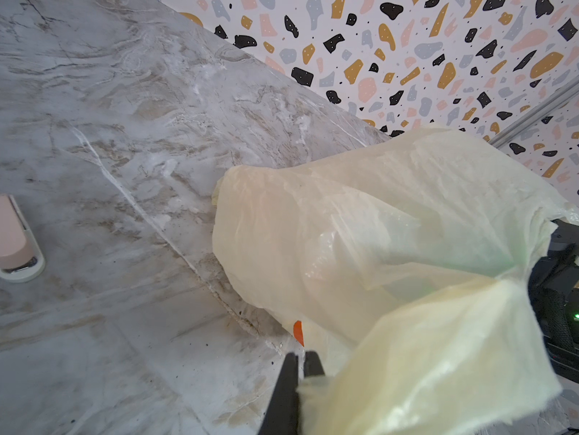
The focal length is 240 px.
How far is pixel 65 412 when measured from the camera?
181 millimetres

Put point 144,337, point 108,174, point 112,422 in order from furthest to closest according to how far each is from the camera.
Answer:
point 108,174 > point 144,337 > point 112,422

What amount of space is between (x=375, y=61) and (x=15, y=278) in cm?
69.9

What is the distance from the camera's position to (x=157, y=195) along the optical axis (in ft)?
0.957

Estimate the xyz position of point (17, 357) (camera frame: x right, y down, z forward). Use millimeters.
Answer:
(-197, 95, 183)

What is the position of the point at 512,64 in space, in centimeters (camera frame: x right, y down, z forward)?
(56.6, -36.2, 60.4)

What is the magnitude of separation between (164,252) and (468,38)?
74.8 cm

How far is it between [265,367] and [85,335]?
0.162 m

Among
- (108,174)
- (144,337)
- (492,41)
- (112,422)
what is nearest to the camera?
(112,422)

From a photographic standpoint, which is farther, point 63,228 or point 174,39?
point 174,39

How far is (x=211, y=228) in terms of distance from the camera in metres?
0.305

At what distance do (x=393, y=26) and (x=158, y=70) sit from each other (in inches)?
19.18

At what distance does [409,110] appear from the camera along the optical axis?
69.6 centimetres

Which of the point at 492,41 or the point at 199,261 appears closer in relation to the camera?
the point at 199,261

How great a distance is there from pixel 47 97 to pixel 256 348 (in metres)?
0.344

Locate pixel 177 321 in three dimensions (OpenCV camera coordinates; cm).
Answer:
(-10.9, 9.5, 24.1)

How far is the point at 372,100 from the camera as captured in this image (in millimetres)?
672

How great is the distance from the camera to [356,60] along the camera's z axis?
1.930 feet

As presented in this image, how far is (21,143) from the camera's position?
0.827 ft

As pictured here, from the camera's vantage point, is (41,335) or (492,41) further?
(492,41)

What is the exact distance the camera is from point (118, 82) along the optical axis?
1.116 feet

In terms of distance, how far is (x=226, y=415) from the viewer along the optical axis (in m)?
0.222

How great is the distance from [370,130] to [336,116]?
0.121m
